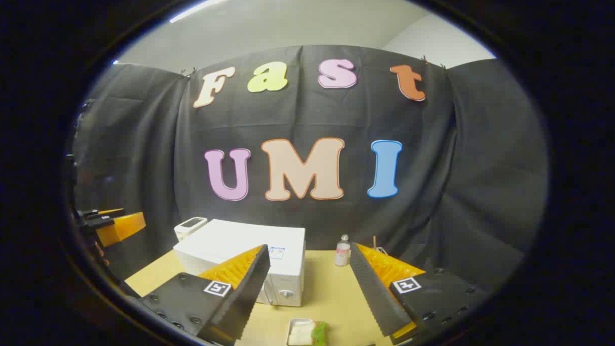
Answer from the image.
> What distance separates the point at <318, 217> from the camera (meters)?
roughly 0.752 m
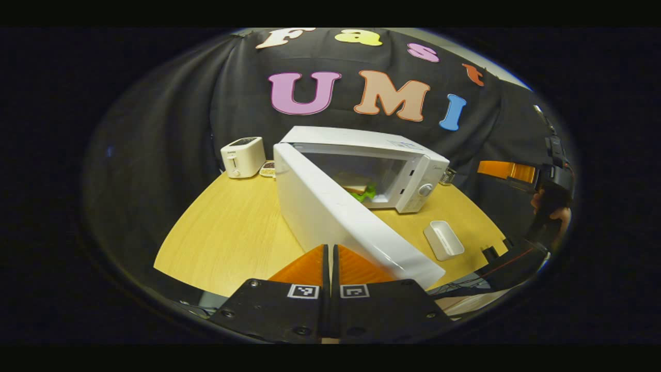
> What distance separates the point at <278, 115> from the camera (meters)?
roughly 0.679 m
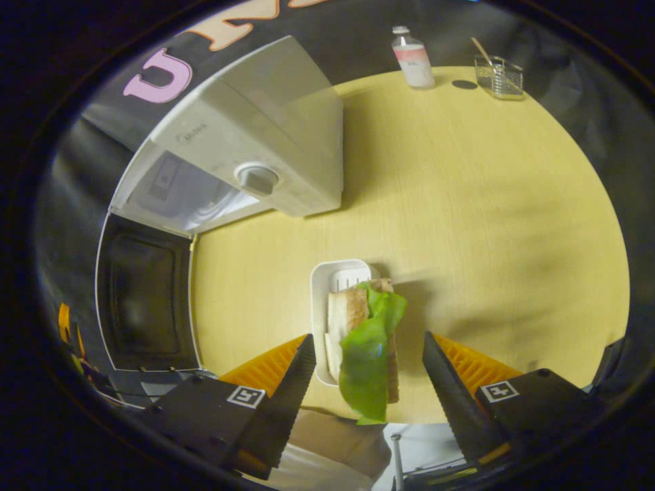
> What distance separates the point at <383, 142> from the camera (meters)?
roughly 0.301 m
